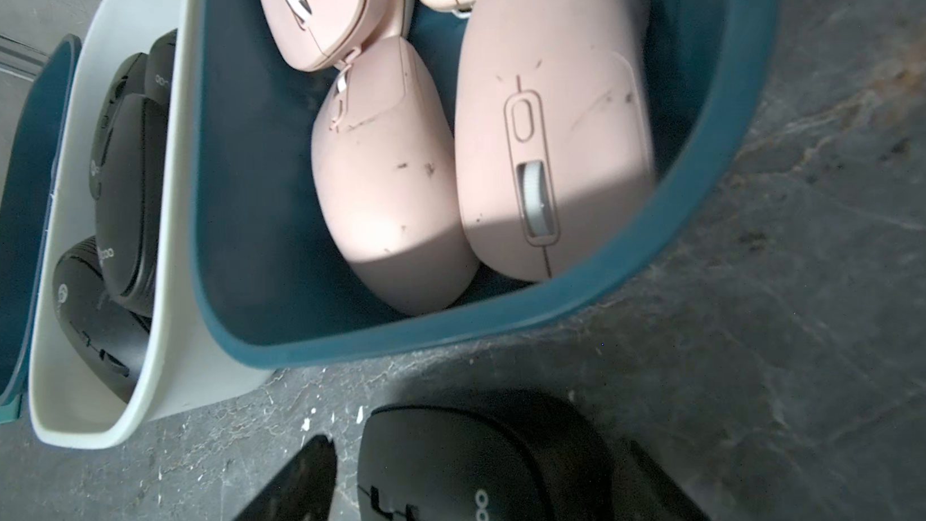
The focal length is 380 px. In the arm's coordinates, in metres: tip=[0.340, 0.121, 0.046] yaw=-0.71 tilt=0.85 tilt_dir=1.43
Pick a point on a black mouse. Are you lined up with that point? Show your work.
Black mouse: at (104, 330)
Where the gripper would land if lowered straight down: (478, 454)
Error right in the picture ≈ -0.207 m
Error up in the picture ≈ 0.026 m
Picture right, in the arm's axes = (cos(yaw), sin(yaw)) = (cos(-0.71), sin(-0.71)) = (0.758, -0.652)
Picture up, in the arm's axes = (-sin(yaw), cos(yaw)) = (0.652, 0.758)
Move = error right · picture right + error up · picture up = -0.207 · (0.758, -0.652) + 0.026 · (0.652, 0.758) = (-0.140, 0.155) m
Goal = tip + move = (0.340, 0.121) + (-0.140, 0.155) = (0.200, 0.276) m
Distance to move = √((-0.140)² + 0.155²) = 0.209 m
Lined up (within 0.02 m)? 0.209 ≥ 0.02, so no
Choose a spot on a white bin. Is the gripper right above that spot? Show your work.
White bin: at (190, 374)
Where the gripper would land if lowered straight down: (478, 454)
Error right in the picture ≈ -0.123 m
Error up in the picture ≈ 0.011 m
Picture right, in the arm's axes = (cos(yaw), sin(yaw)) = (cos(-0.71), sin(-0.71)) = (0.758, -0.652)
Picture up, in the arm's axes = (-sin(yaw), cos(yaw)) = (0.652, 0.758)
Move = error right · picture right + error up · picture up = -0.123 · (0.758, -0.652) + 0.011 · (0.652, 0.758) = (-0.086, 0.089) m
Goal = tip + move = (0.340, 0.121) + (-0.086, 0.089) = (0.254, 0.210) m
Distance to move = √((-0.086)² + 0.089²) = 0.124 m
Lined up (within 0.02 m)? 0.124 ≥ 0.02, so no
